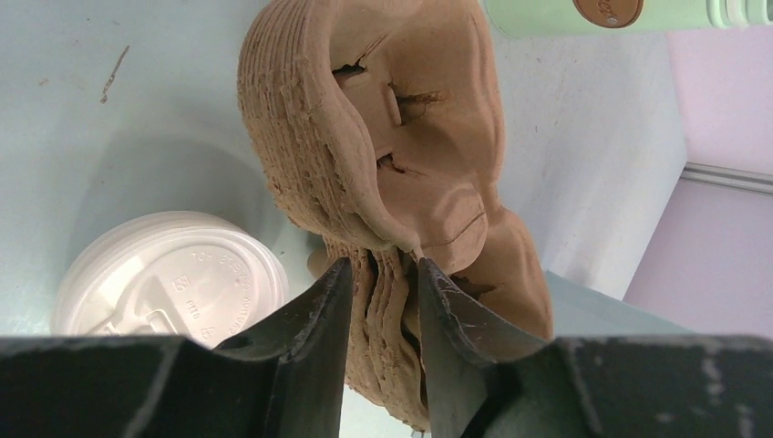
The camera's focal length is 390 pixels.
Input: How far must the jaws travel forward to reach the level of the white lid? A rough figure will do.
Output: approximately 1 cm
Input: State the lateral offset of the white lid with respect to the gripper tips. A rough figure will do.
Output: 9 cm left
